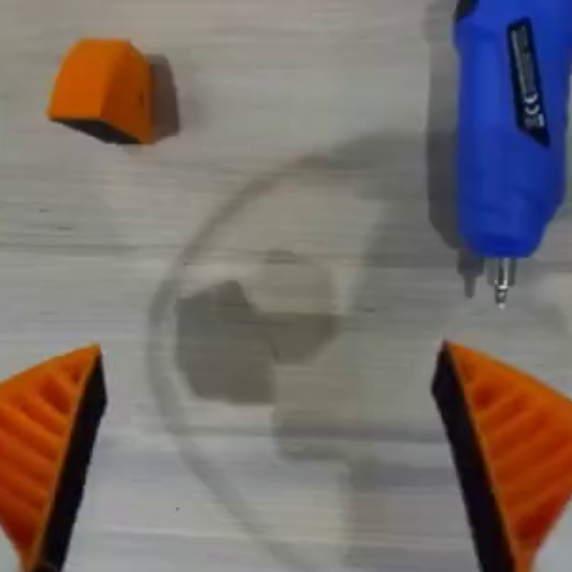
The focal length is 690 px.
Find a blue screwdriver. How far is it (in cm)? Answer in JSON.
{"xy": [516, 114], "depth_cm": 28.3}
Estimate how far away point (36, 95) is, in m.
0.335
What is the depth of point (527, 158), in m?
0.285
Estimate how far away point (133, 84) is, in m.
0.294
